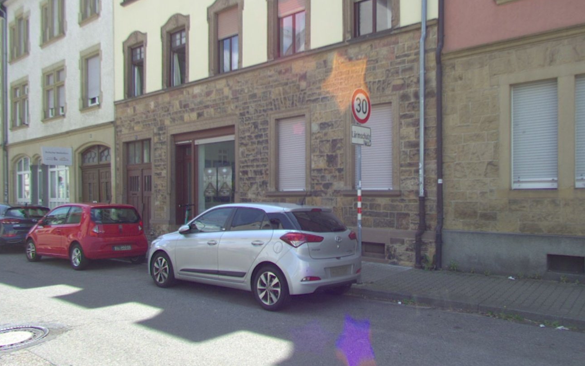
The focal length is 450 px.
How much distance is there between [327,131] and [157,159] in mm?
6827

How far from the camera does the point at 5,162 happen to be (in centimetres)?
2322

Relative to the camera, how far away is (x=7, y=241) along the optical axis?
12.9m

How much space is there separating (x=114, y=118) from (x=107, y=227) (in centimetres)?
755

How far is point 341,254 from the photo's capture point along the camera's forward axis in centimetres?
650

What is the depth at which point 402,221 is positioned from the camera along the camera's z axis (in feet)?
30.2

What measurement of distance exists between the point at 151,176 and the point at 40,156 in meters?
8.94

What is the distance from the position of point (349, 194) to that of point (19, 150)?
19355mm

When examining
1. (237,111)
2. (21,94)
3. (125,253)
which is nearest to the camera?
(125,253)

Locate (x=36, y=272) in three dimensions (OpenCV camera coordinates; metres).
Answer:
(-5.56, 1.89, 9.82)

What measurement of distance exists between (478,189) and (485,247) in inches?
41.0

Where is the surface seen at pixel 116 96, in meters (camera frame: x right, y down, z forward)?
(-6.32, -3.01, 16.33)

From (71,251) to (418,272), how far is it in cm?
744

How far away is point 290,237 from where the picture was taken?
19.8 ft

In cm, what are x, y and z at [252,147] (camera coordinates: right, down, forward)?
(-105, -91, 1200)

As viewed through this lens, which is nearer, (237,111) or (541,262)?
(541,262)

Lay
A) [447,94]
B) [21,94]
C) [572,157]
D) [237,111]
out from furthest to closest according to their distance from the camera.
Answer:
[21,94]
[237,111]
[447,94]
[572,157]

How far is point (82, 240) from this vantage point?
9.75m

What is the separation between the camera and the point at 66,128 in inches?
747

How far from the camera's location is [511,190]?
791 cm

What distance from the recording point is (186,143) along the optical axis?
14124mm

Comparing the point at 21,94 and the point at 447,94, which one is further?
the point at 21,94

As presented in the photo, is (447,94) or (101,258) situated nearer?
(447,94)
